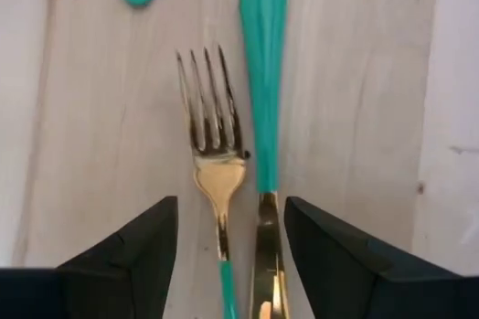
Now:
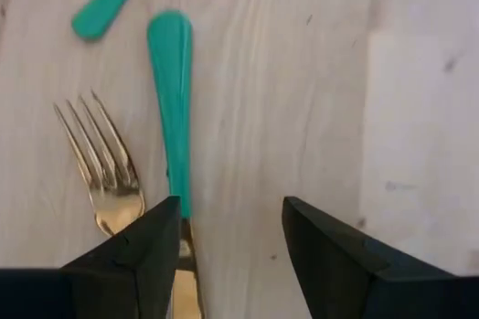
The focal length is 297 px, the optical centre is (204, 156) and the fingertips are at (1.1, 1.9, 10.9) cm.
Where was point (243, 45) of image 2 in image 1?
[294, 3]
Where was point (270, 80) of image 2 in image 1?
[322, 41]
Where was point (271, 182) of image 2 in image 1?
[325, 145]
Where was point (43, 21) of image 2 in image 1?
out of view
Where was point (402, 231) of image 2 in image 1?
[468, 195]
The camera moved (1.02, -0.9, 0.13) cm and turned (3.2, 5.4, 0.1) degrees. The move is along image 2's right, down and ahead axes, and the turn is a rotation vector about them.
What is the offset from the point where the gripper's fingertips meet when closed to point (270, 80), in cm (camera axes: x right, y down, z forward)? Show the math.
Match in image 1: (322, 41)
Lens distortion: small, but the point shifts too little to triangulate reliably
Depth by eye ≈ 14.1 cm
Right of the camera = (x − centre x) × depth / focal length = (270 − 204) × 14.1 / 297 = 3.1 cm
Down from the camera = (y − centre y) × depth / focal length = (80 − 156) × 14.1 / 297 = -3.6 cm
Offset = (right, down, depth) − fingertips = (3.1, -3.6, 14.1) − (1.1, 1.9, 10.9) = (2.0, -5.5, 3.2) cm
Would the fingertips close on that exact spot? no
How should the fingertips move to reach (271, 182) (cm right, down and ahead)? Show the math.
Match in image 1: (325, 145)
Lens distortion: small
Corrected for the turn = (325, 145) rotated by (-3.2, -5.4, -0.1) degrees = (293, 162)
Disparity in x = 293 − 271 = 22 px
Pixels from centre = 293 − 204 = 89 px
Depth = (focal length × move right − pixels from centre × move ahead) / disparity = (297 × 1.02 − 89 × 0.13) / 22 = (302.94 − 11.57) / 22 = 291.37 / 22 = 13.2 cm
Right of the camera = (x − centre x) × depth / focal length = (271 − 204) × 13.2 / 297 = 3.0 cm
Down from the camera = (y − centre y) × depth / focal length = (182 − 156) × 13.2 / 297 = 1.2 cm
Offset = (right, down, depth) − fingertips = (3.0, 1.2, 13.2) − (1.1, 1.9, 10.9) = (1.9, -0.7, 2.3) cm
Would the fingertips close on that exact spot? no
